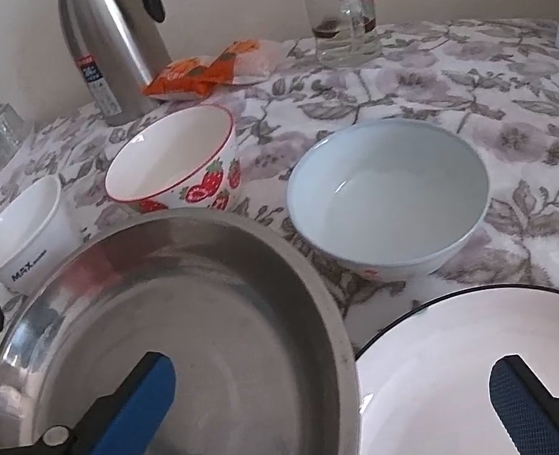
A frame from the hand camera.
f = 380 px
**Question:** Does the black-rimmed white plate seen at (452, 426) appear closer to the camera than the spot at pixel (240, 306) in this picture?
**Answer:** Yes.

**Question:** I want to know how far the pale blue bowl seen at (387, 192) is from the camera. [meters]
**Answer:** 0.232 meters.

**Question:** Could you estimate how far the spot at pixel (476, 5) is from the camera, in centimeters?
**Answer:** 44.9 centimeters.

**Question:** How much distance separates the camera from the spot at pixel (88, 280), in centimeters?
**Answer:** 23.3 centimeters.

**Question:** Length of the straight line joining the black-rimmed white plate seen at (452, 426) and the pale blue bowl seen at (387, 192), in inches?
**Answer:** 5.7 inches.

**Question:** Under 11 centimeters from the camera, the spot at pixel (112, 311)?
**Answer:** No.

